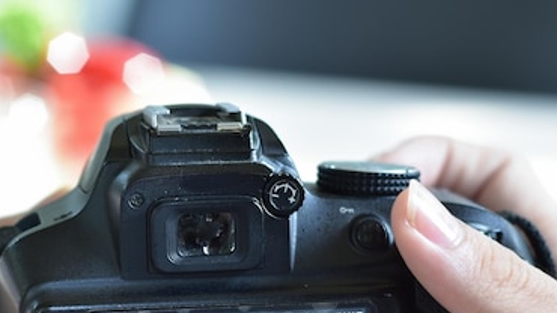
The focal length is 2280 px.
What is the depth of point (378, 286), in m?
0.50
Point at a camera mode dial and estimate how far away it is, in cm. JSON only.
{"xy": [365, 178], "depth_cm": 50.7}
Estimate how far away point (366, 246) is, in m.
0.50
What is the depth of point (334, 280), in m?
0.50
